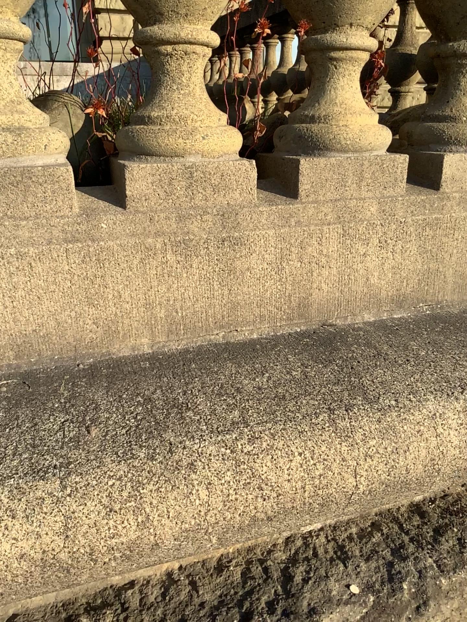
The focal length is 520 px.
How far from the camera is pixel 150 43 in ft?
2.34

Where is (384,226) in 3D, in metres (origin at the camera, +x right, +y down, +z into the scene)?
(0.24, -0.12, 0.82)

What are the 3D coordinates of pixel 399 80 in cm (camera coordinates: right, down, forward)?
(72, -97, 225)

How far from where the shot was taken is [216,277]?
2.45ft

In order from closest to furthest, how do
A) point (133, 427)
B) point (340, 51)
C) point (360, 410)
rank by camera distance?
point (133, 427) → point (360, 410) → point (340, 51)

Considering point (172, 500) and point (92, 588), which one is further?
point (92, 588)

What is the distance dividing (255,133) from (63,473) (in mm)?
673

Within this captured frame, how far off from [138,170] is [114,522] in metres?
0.44

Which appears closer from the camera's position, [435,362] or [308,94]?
[435,362]

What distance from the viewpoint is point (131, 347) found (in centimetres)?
74

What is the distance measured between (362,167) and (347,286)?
0.61ft

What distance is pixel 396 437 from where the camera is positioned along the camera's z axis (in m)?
0.63

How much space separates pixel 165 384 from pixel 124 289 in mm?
142

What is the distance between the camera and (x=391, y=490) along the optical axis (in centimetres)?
64

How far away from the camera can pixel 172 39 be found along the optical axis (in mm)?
701

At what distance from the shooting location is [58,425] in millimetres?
590

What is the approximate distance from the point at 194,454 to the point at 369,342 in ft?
1.15

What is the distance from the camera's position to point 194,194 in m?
0.73

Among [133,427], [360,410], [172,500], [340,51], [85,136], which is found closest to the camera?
[172,500]

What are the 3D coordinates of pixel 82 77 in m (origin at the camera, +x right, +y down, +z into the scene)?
(-0.25, -0.38, 0.86)

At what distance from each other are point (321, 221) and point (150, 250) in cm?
26

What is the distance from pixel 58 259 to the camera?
67 cm
